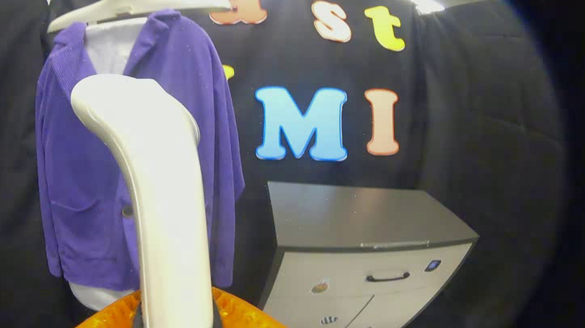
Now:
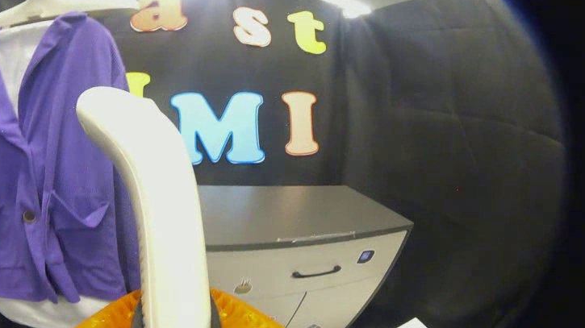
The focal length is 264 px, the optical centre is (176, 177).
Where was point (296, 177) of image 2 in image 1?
[377, 178]
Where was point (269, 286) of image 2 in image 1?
[343, 288]
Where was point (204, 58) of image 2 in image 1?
[286, 52]
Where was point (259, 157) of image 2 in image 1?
[341, 155]
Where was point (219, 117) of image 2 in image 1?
[303, 112]
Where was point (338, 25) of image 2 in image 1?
[413, 21]
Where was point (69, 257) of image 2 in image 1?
hidden
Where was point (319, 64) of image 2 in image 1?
[399, 61]
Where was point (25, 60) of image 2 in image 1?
[121, 57]
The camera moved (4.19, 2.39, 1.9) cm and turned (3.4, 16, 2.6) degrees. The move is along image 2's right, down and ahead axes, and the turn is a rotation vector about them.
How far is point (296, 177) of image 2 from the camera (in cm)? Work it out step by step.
In image 1: (377, 178)
Lens distortion: too large to triangulate
Depth ≈ 100.0 cm
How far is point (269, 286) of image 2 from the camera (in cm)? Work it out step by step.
In image 1: (343, 288)
Lens distortion: too large to triangulate
Depth ≈ 41.4 cm
